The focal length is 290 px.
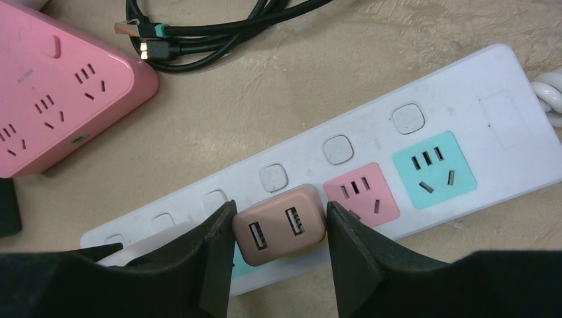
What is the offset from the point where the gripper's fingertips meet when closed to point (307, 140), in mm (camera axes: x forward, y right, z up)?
(20, 14, 39)

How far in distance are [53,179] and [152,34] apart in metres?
0.159

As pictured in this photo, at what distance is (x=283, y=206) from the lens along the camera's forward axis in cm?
13.1

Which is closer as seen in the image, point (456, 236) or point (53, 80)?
point (456, 236)

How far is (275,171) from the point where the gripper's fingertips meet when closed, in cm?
3.2

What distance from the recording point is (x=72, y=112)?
207 mm

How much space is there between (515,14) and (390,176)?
127 millimetres

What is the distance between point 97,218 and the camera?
0.239m

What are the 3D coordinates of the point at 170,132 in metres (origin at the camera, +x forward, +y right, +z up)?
(0.223, -0.090, 0.024)

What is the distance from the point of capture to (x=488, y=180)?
146 millimetres

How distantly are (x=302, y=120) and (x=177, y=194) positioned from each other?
0.097m

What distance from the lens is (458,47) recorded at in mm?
178

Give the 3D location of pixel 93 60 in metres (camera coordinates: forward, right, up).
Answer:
(0.198, -0.134, 0.071)

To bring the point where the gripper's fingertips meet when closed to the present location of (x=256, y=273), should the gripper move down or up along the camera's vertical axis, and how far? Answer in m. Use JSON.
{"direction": "down", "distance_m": 0.042}

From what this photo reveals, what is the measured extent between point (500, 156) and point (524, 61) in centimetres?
7.1

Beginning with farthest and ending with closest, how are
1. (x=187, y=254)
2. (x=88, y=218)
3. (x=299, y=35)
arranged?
(x=88, y=218)
(x=299, y=35)
(x=187, y=254)

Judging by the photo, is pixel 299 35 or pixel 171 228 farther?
pixel 299 35

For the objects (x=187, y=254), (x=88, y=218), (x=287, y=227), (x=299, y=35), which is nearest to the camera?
(x=187, y=254)

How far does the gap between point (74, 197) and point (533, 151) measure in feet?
1.064

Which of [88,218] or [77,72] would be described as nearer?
[77,72]

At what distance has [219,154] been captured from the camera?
0.214 meters

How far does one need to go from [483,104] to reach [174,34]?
0.200 metres

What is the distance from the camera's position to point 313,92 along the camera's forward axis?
198 millimetres

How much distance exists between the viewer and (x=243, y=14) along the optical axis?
0.688ft

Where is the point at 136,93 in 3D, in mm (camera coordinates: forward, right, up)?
(206, -109, 50)

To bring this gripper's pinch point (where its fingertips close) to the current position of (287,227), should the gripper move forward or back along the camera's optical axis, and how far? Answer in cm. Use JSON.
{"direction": "back", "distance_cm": 1.8}

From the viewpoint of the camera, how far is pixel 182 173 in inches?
8.69
